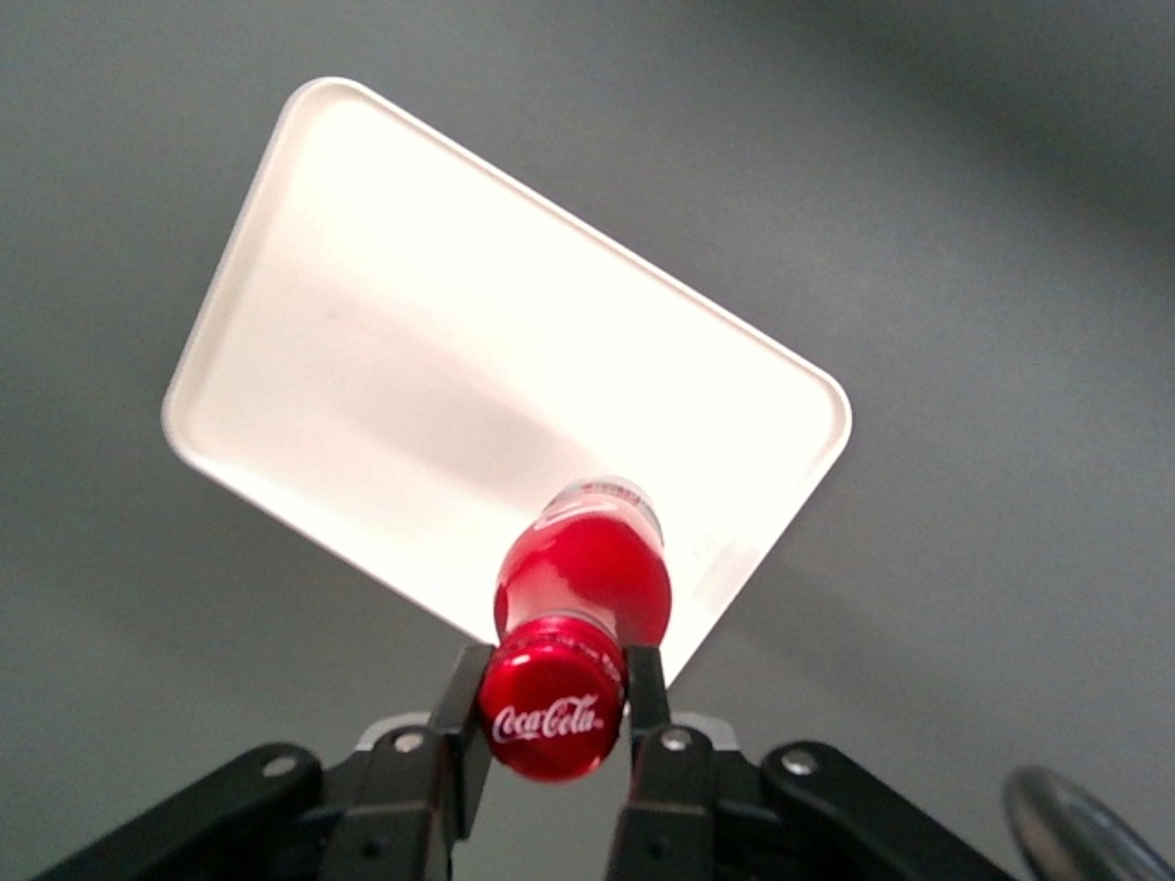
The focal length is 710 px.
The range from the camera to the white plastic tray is 416 mm.
